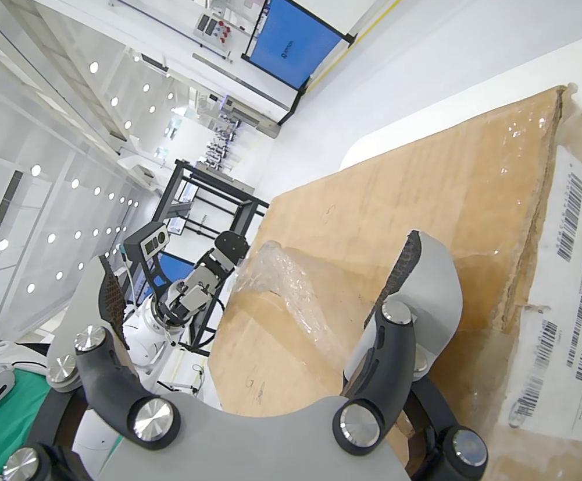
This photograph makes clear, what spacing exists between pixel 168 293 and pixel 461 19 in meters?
2.13

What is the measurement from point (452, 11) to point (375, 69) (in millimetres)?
778

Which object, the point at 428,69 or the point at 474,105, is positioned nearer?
the point at 474,105

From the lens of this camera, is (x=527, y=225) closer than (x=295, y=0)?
Yes

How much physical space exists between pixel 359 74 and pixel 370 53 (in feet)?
0.68

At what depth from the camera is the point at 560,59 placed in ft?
0.87

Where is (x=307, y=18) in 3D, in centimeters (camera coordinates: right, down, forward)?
(17.7, -255.8, 310.5)

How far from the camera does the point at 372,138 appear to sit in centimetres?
55.1

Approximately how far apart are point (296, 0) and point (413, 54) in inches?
75.07

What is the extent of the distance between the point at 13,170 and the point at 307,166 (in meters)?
4.30

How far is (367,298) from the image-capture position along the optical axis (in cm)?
16.1

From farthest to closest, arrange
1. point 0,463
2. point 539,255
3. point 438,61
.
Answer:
point 438,61 → point 0,463 → point 539,255

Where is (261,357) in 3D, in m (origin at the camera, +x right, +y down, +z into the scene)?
(-0.027, 0.098, 0.236)

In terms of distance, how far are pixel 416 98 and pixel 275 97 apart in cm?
289.8

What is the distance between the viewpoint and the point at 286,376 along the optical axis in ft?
0.65

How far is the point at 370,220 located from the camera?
180 millimetres

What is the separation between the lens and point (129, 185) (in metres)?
5.70

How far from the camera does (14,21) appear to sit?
2.88 metres

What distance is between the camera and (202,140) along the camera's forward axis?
522.5 centimetres

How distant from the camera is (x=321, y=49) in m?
3.49

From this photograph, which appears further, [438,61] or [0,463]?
[438,61]

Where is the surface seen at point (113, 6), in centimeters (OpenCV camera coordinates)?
(-204.4, -268.8, 286.4)

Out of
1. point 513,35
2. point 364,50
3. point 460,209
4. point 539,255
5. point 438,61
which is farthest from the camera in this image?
point 364,50
